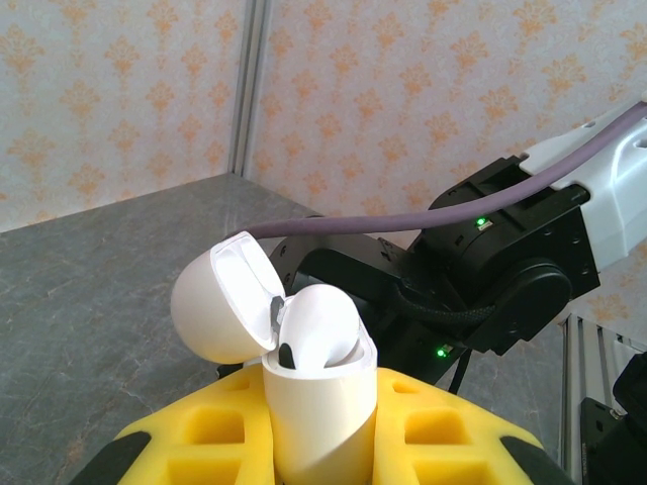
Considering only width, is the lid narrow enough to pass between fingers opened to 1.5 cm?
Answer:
No.
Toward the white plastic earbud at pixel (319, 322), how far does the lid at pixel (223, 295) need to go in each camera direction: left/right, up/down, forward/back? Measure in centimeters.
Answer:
2 cm right, 0 cm down, 1 cm back.
